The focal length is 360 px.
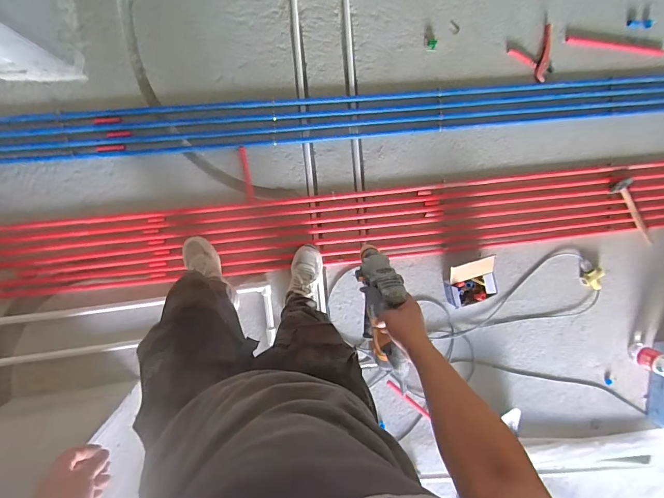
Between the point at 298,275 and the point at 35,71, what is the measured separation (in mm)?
1067

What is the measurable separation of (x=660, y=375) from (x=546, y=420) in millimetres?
520

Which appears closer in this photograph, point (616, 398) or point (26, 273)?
point (26, 273)

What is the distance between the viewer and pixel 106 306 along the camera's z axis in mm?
1346

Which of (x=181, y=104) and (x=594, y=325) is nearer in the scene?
(x=181, y=104)

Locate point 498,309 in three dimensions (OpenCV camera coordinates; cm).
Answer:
(70.6, 25.6, 154.8)

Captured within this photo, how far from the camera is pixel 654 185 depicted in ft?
5.042

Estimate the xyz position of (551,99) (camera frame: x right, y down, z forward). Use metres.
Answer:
(0.899, -0.612, 1.495)

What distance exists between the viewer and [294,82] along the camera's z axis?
1.327 m

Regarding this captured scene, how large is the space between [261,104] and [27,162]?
0.810 metres

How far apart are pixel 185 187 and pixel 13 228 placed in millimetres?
598

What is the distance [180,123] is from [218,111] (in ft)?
0.461

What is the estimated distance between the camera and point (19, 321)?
1.313 metres

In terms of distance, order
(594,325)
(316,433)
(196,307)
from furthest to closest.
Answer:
(594,325)
(196,307)
(316,433)

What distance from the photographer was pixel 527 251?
1498mm

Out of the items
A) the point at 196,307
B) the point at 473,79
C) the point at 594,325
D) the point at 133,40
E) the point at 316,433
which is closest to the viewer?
the point at 316,433

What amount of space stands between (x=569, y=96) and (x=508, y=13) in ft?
1.378

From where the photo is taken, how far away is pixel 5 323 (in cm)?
130.8

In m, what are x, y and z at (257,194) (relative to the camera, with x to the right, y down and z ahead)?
(-0.270, -0.197, 1.328)

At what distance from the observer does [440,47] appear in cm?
139.3

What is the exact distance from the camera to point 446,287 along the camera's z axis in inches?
58.72

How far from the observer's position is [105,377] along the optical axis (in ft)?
4.541

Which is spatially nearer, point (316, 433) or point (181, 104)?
point (316, 433)
